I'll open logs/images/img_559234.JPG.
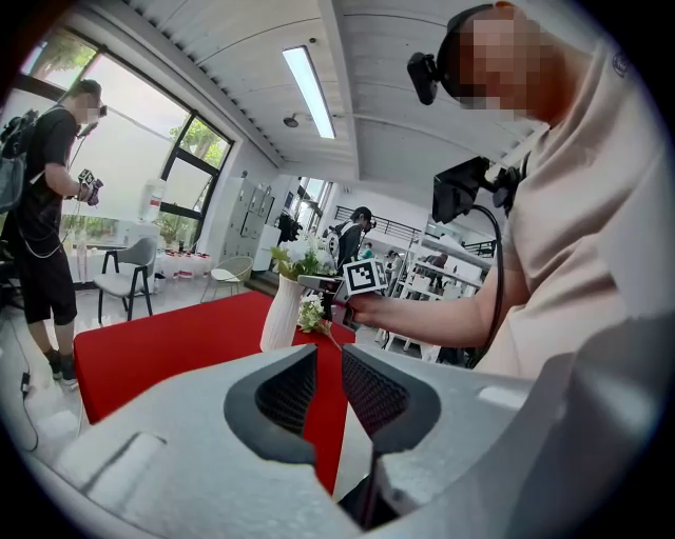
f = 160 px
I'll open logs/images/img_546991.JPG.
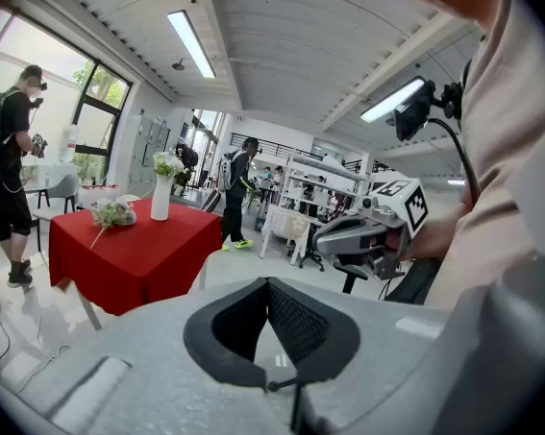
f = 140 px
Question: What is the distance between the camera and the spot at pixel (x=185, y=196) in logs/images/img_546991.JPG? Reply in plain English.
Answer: About 3.86 m.

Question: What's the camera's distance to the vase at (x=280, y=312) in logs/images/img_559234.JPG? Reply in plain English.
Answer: Around 0.40 m.

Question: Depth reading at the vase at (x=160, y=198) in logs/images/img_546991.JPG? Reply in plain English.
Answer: Close to 0.62 m.

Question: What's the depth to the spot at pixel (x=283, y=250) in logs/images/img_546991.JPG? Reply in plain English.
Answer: 2.75 m or so.

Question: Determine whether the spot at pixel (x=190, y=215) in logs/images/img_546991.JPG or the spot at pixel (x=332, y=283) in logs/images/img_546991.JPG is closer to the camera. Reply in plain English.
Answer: The spot at pixel (x=190, y=215) in logs/images/img_546991.JPG is nearer.

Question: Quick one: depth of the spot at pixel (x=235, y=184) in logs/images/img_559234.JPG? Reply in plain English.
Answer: I'd say 2.21 m.

